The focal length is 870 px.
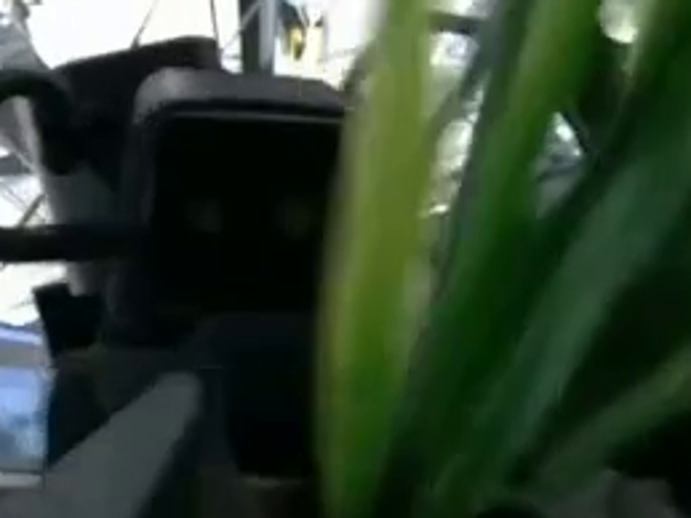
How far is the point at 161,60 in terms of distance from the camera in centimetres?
22.9

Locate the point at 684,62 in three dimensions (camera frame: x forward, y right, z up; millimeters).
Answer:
(73, 26, 16)

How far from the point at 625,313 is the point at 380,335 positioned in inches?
0.86

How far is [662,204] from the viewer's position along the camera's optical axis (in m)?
0.08

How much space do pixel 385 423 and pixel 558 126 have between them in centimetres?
3.2

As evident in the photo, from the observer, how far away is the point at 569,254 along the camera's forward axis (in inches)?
3.13

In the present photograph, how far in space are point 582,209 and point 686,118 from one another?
0.036 feet

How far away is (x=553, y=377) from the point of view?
0.08 meters

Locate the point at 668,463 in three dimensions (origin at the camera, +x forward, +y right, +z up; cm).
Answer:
(17.6, 6.1, -3.9)

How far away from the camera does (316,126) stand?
170mm

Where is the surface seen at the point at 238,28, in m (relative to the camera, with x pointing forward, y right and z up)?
(2.525, -0.320, 0.679)

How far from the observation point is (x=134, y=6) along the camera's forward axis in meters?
3.16

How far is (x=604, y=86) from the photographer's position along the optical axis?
7.4 centimetres

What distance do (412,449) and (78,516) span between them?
0.03 m

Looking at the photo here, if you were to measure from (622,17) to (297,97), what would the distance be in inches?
4.13

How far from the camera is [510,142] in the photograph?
75 mm

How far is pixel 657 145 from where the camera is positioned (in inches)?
2.95

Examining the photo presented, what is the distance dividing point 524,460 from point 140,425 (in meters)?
0.04
